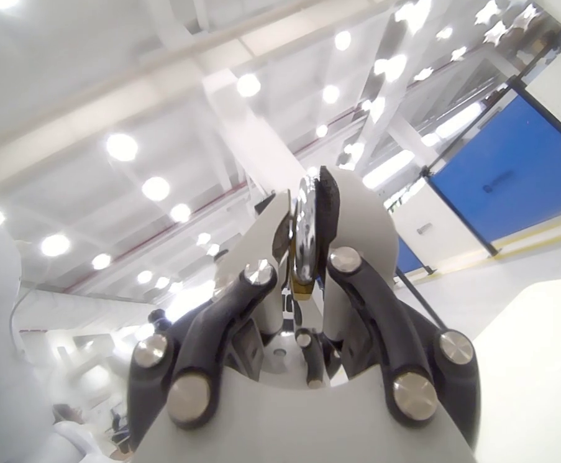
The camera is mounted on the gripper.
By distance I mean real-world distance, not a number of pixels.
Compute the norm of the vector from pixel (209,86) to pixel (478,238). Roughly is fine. Around 3.0 meters, point to point.
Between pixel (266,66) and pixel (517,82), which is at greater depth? The more distant is pixel (266,66).
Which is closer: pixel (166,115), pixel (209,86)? That would be pixel (209,86).
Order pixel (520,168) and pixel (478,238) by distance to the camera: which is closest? Pretty sure it's pixel (520,168).
